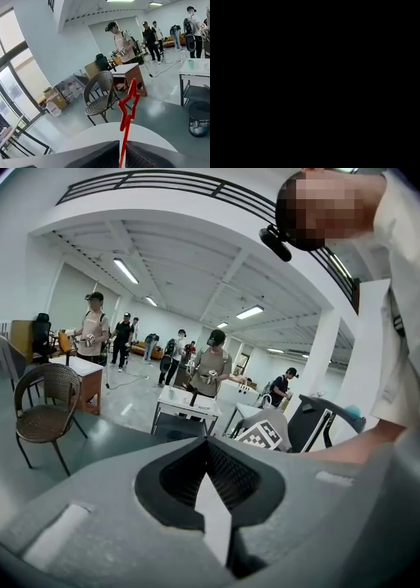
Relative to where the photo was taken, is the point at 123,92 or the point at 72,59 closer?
the point at 123,92

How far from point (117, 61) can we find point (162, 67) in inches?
71.66

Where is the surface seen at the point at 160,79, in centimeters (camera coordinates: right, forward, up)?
(145.1, 212.6, 15.3)

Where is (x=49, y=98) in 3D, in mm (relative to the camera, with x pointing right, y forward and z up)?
(-1765, 2775, -427)

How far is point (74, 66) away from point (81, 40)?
1.082m

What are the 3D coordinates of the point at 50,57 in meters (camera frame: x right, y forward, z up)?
(-2.007, 3.265, 1.014)

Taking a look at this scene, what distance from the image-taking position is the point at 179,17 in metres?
3.159

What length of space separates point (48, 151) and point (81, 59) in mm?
3278

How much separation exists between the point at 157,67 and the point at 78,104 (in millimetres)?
2815

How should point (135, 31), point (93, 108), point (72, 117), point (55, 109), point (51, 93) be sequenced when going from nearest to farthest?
1. point (93, 108)
2. point (72, 117)
3. point (55, 109)
4. point (51, 93)
5. point (135, 31)

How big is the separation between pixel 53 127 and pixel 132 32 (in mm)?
5476

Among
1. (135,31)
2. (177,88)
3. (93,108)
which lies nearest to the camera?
(93,108)

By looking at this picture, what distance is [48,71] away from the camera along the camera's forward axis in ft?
10.812

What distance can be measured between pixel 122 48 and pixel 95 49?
242.0cm

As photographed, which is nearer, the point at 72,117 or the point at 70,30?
the point at 72,117

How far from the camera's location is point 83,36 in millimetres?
3706

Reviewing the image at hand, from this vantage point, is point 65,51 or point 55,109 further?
point 65,51

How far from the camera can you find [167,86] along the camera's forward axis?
5.740ft

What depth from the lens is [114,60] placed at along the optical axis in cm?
385.0

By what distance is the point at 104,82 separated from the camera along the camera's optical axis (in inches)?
48.99

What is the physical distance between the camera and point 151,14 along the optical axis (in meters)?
4.344

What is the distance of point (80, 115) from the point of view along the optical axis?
2.111 meters

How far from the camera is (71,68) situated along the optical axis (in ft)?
11.953
